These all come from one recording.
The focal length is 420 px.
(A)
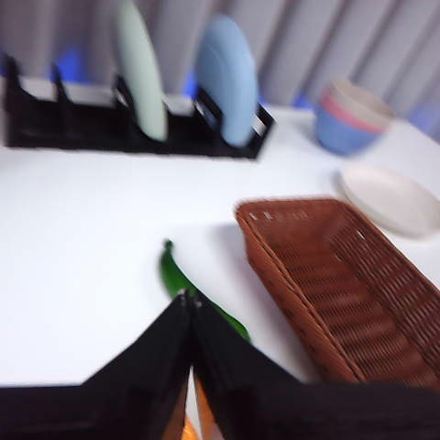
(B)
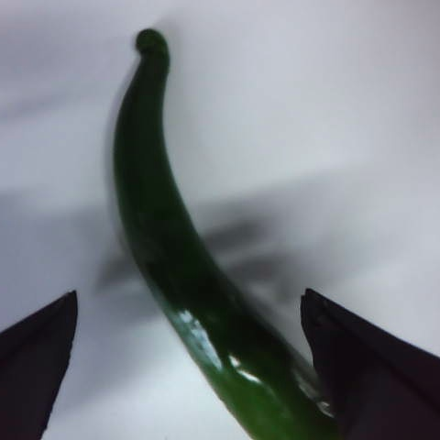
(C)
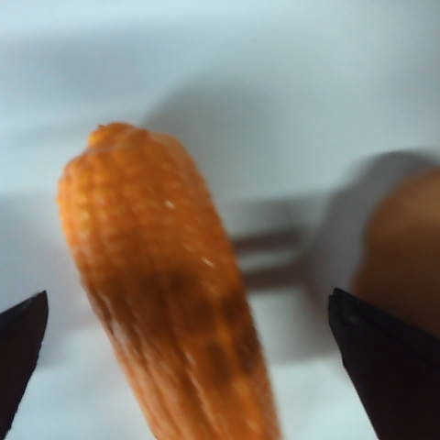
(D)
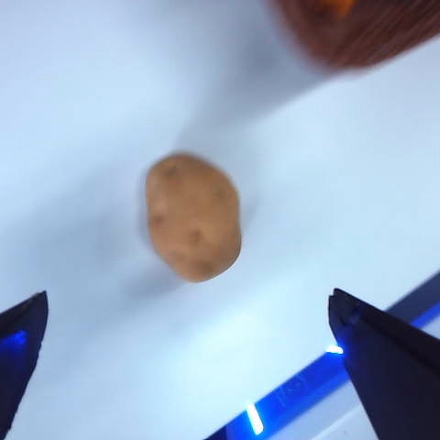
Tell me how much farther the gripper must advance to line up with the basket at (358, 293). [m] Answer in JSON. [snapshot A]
{"answer_m": 0.323}
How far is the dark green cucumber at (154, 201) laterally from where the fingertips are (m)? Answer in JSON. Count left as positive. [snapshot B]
{"left_m": 0.011}
